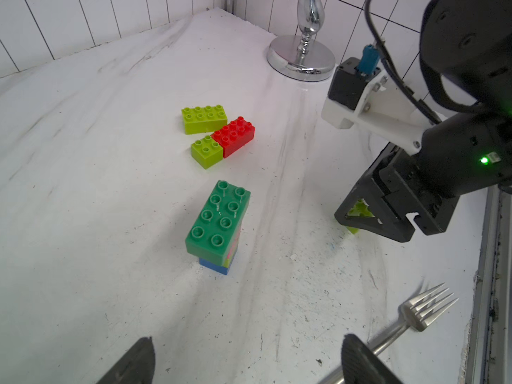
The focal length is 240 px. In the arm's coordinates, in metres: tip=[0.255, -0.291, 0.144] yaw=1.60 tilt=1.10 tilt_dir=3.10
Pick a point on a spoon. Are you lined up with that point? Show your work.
Spoon: at (415, 315)
Going straight down, the gripper lands at: (224, 370)
Gap right in the picture ≈ 0.193 m
Gap up in the picture ≈ 0.045 m
Picture right, in the arm's axes = (cos(yaw), sin(yaw)) = (cos(1.60), sin(1.60)) = (-0.029, 1.000)
Picture up, in the arm's axes = (-sin(yaw), cos(yaw)) = (-1.000, -0.029)
Move = gap right × picture right + gap up × picture up = 0.193 × (-0.029, 1.000) + 0.045 × (-1.000, -0.029) = (-0.051, 0.192) m
Goal = tip + move = (0.255, -0.291) + (-0.051, 0.192) = (0.204, -0.099) m
Length of the move = √((-0.051)² + 0.192²) = 0.199 m
Lined up (within 0.02 m)? 0.199 ≥ 0.02, so no
